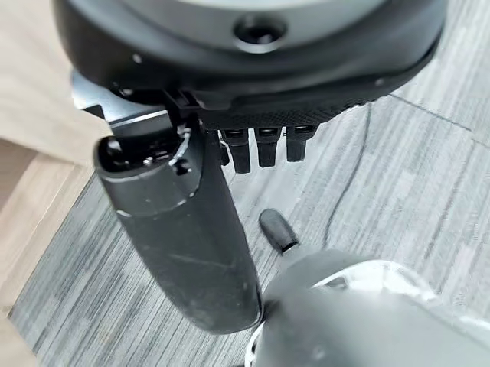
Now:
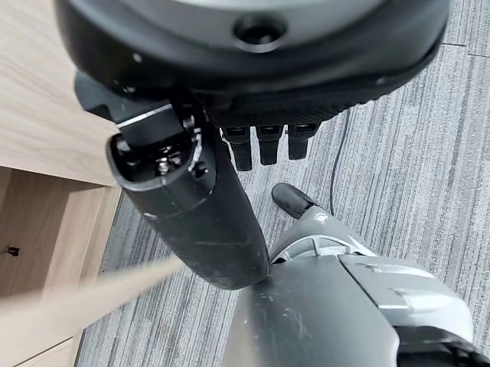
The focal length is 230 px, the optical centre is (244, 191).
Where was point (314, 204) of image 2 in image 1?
[297, 243]
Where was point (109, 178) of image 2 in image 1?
[85, 156]
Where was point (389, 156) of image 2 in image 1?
[380, 211]
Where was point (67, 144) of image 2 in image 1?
[45, 109]
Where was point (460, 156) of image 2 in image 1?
[445, 229]
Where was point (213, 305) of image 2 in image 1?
[163, 321]
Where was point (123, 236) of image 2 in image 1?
[83, 221]
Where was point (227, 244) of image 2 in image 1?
on the gripper
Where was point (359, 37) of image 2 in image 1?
on the gripper
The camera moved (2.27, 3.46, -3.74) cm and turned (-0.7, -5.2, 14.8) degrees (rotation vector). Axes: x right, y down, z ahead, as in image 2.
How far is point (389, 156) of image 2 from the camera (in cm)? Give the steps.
Match in image 1: (380, 211)
Lens distortion: small
Corrected for the turn = (380, 211) rotated by (0.7, 5.2, -14.8) degrees = (410, 169)
Parallax in x = 410 − 389 = 21 px
Pixels from centre = 410 − 244 = 166 px
Depth = (focal length × move right − pixels from centre × move ahead) ÷ parallax = (230 × 2.27 − 166 × (-3.74)) ÷ 21 = (522.1 − (-620.84)) ÷ 21 = 1142.94 ÷ 21 = 54.4 cm
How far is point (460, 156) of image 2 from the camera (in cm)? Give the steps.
Match in image 1: (445, 229)
Lens distortion: small
Corrected for the turn = (445, 229) rotated by (0.7, 5.2, -14.8) degrees = (488, 169)
Parallax in x = 488 − 460 = 28 px
Pixels from centre = 488 − 244 = 244 px
Depth = (focal length × move right − pixels from centre × move ahead) ÷ parallax = (230 × 2.27 − 244 × (-3.74)) ÷ 28 = (522.1 − (-912.56)) ÷ 28 = 1434.66 ÷ 28 = 51.2 cm
